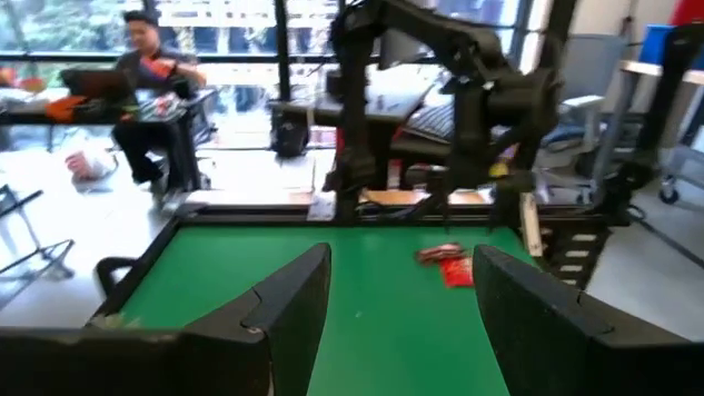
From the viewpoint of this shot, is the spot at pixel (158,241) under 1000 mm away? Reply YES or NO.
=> YES
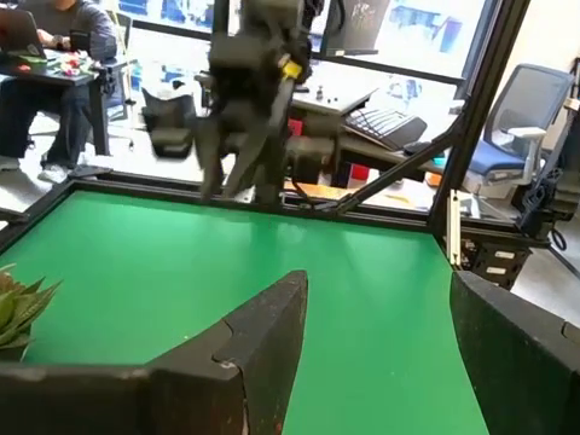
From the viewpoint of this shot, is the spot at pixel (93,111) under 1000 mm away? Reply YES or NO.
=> NO
